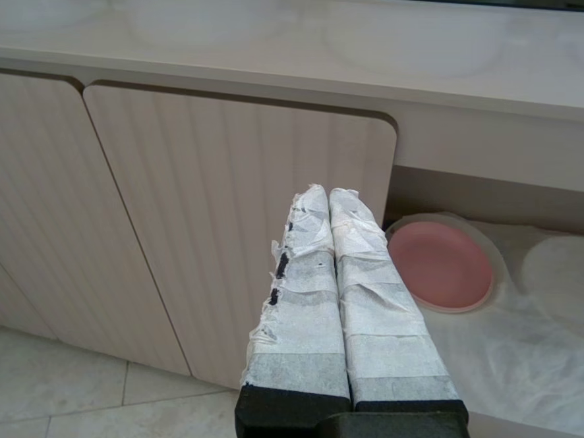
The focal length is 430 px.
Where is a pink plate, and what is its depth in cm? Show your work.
Pixel: (441, 264)
Endpoints: (418, 222), (469, 310)
Apparent size = √((469 − 418)² + (310 − 222)²) = 102 px
Real size ≈ 20.0 cm
Distance from the camera = focal length × real size ÷ apparent size = 430 × 20.0 ÷ 102 = 84.3 cm
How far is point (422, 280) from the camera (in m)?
0.80
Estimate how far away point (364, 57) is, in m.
0.49
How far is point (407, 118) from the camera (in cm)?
46.5
